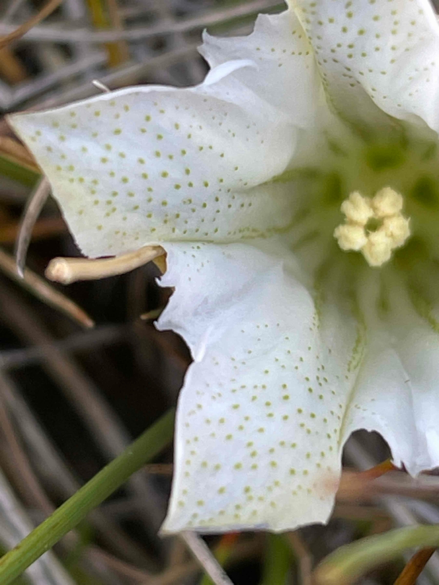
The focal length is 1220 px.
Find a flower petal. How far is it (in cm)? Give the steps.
Pixel: (254, 391)
Edge pixels: (245, 245), (264, 526)
Size in the image = √((264 − 245)² + (526 − 245)²) = 282 px
Actual size ≈ 1.8 cm
Distance from the camera = focal length × actual size ÷ size in the image = 1220 × 1.8 ÷ 282 = 7.8 cm
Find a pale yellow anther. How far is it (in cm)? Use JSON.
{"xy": [369, 236], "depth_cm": 9.3}
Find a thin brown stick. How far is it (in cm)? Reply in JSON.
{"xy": [99, 265], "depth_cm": 7.5}
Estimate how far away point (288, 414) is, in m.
0.079
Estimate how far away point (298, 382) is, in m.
0.082
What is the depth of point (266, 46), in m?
0.079
